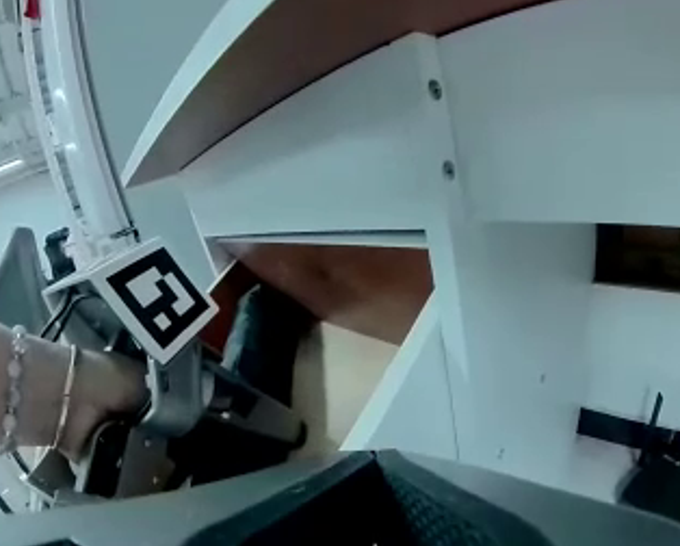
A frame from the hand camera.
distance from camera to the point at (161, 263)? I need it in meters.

0.207

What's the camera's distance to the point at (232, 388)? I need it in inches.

8.6

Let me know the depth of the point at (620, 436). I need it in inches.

19.6

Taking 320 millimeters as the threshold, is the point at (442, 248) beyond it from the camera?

No.

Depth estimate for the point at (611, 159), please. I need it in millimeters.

80

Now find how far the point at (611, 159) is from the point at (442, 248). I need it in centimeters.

7.4

